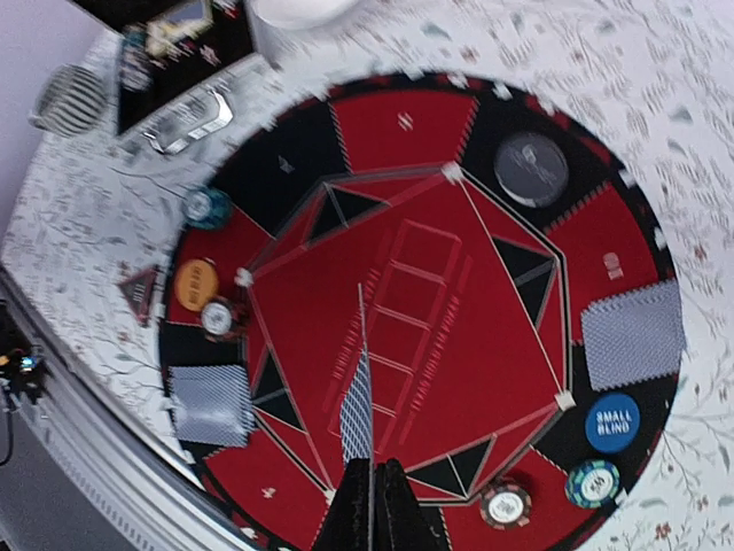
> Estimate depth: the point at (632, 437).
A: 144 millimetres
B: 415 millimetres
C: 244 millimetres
C
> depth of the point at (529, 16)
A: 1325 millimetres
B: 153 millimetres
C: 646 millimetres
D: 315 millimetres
D
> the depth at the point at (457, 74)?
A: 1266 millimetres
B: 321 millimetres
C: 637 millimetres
B
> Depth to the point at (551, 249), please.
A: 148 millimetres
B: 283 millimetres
B
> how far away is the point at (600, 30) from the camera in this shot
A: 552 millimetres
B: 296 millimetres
B
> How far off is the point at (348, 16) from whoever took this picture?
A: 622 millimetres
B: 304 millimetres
B
